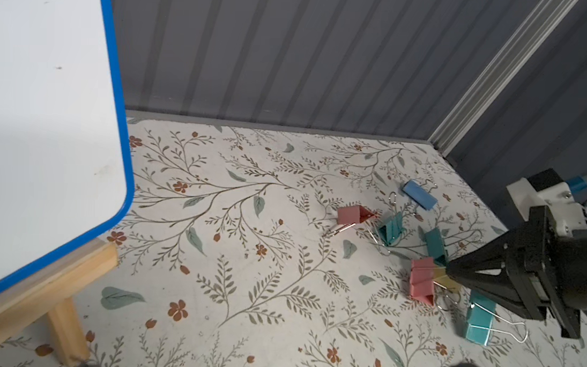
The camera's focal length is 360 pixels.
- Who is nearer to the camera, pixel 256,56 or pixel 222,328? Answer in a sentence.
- It's pixel 222,328.
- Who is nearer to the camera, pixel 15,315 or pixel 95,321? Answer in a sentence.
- It's pixel 15,315.
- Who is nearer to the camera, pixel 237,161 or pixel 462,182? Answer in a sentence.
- It's pixel 237,161.
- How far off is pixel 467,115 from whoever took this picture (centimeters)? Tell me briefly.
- Around 79.1 cm.
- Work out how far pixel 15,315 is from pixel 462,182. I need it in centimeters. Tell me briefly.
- 71.0 cm or so.
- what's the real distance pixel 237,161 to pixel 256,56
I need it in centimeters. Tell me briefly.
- 14.3 cm or so.
